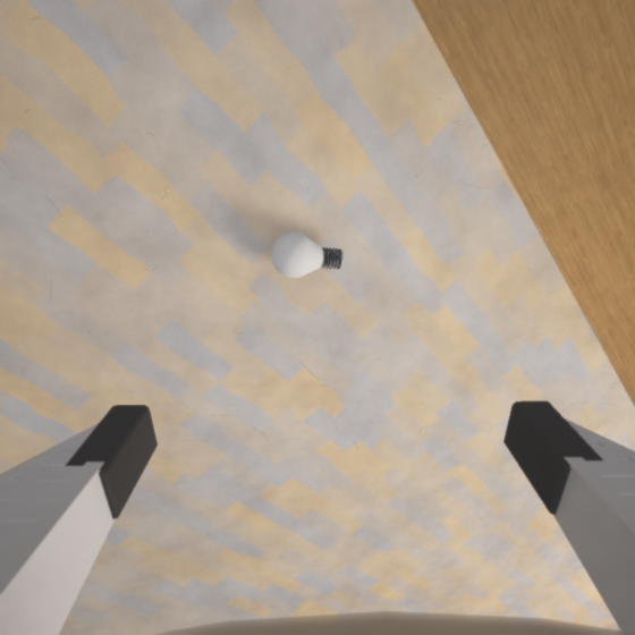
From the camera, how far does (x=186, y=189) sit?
273mm

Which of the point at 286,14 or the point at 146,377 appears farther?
the point at 146,377

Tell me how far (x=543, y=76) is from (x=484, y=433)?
4.121ft

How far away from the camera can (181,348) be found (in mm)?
323

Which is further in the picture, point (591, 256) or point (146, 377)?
point (591, 256)

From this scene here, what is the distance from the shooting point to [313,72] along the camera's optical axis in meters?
0.258

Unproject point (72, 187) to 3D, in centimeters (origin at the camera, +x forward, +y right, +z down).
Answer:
(25.8, -16.7, -8.8)

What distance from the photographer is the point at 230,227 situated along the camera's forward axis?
0.289 m

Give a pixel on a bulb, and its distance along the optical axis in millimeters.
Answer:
(303,255), 275 millimeters

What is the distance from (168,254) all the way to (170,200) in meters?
0.040

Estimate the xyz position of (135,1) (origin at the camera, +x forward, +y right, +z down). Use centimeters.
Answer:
(22.5, -10.8, -18.7)

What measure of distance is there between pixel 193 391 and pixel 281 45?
27.6 centimetres

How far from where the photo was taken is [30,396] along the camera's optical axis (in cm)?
31.4

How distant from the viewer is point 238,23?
0.784ft

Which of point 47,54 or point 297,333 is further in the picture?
point 297,333

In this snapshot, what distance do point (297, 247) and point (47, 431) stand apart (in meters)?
0.272

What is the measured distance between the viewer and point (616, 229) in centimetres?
146.6

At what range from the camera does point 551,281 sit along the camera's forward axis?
36.9 cm
